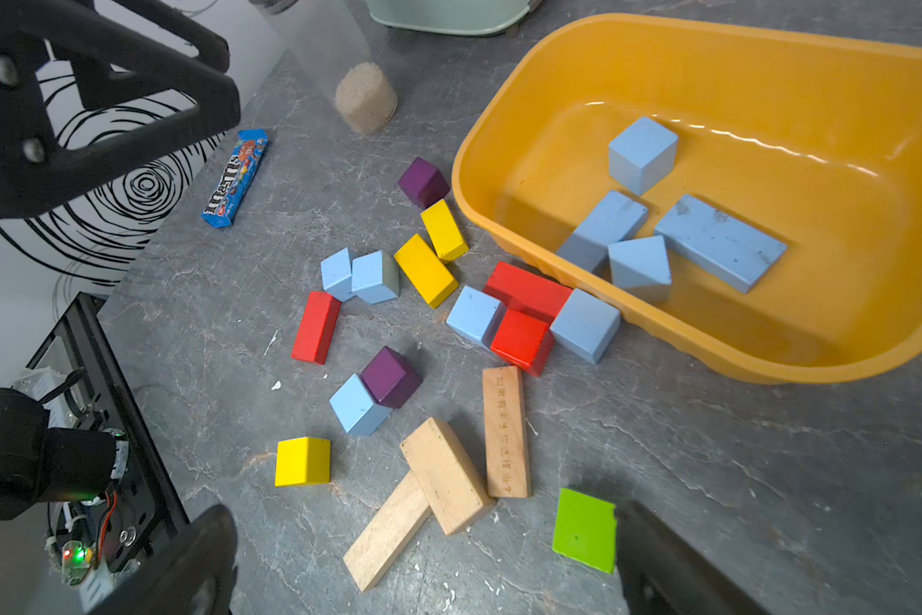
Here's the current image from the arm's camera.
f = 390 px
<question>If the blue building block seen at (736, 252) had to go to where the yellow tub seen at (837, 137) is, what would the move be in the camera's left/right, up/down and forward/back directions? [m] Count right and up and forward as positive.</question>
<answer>[+0.056, +0.060, -0.002]</answer>
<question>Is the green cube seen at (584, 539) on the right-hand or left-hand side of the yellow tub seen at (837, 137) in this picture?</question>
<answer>left</answer>
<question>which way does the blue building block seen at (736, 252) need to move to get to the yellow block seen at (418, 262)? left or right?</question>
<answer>left</answer>
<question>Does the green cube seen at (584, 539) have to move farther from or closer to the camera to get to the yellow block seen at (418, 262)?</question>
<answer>farther</answer>
